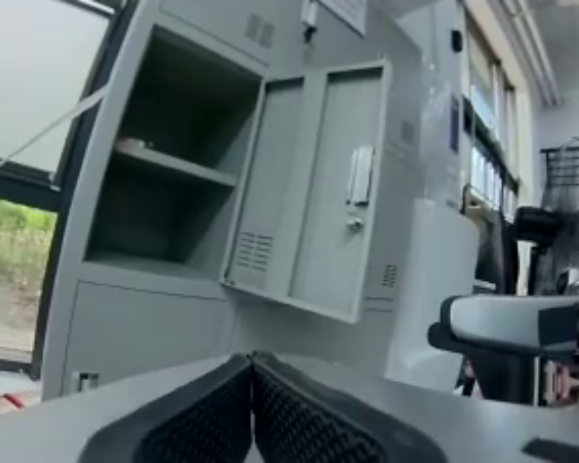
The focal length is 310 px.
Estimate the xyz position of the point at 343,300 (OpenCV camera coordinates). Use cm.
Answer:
(7.8, 10.0, 44.6)

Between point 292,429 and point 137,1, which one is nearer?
point 292,429

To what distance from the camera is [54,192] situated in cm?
86.4

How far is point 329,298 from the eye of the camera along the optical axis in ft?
1.507

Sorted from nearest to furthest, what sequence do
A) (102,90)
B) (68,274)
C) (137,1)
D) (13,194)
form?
(68,274) → (102,90) → (13,194) → (137,1)

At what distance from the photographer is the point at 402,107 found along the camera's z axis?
0.911 m

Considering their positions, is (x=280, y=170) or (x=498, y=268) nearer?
(x=280, y=170)

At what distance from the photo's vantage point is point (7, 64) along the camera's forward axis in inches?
29.16

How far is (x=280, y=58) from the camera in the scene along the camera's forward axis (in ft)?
1.964

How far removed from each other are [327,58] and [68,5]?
1.092 m

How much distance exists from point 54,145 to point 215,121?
0.662 meters

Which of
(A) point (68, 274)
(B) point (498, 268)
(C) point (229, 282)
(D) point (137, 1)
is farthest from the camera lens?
(B) point (498, 268)

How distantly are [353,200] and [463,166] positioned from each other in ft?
10.283

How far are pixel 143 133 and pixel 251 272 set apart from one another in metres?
0.529

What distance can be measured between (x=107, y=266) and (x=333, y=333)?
0.547 metres

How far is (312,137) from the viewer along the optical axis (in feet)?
1.662

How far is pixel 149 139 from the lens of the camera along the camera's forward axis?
77.1 cm

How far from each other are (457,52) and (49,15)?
292.6 cm

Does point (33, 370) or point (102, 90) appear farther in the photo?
point (33, 370)

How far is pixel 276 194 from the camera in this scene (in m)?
0.535

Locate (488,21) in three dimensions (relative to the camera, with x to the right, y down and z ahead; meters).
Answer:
(3.052, -2.967, 3.648)

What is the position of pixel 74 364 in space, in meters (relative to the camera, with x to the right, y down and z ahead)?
(-0.321, 0.214, 0.388)

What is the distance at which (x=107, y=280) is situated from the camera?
0.416 metres
